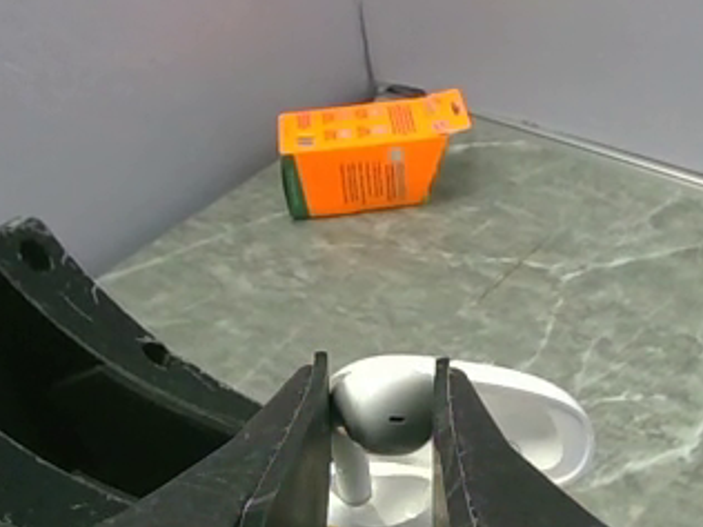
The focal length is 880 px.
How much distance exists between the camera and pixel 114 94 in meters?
0.74

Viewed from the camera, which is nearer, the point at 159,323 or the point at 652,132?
the point at 159,323

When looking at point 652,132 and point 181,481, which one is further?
point 652,132

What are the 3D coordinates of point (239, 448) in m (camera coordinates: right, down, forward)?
(-0.013, 0.022, 0.106)

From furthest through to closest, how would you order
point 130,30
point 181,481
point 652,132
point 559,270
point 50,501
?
point 652,132 > point 130,30 > point 559,270 > point 50,501 > point 181,481

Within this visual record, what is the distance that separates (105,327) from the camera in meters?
0.18

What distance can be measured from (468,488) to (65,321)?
4.37 inches

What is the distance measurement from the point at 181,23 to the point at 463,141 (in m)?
0.28

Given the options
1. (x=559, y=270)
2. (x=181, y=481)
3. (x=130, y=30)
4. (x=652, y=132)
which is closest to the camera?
(x=181, y=481)

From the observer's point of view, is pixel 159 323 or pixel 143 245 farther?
pixel 143 245

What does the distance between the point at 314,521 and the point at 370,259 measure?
1.913ft

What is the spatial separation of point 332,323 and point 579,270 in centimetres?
19.7

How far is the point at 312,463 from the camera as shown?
128 mm

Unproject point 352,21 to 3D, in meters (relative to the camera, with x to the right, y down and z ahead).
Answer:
(0.002, -0.256, 0.933)

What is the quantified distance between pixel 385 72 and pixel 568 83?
0.23m

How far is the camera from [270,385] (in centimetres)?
61.8

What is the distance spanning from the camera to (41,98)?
693mm

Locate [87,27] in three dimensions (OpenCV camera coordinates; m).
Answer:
(-0.206, -0.185, 0.703)

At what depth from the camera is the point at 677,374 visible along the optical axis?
0.58m

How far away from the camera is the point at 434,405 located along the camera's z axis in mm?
133

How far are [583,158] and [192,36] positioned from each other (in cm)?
36.9

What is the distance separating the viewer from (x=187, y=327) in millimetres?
679

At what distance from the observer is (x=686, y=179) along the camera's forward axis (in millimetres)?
756
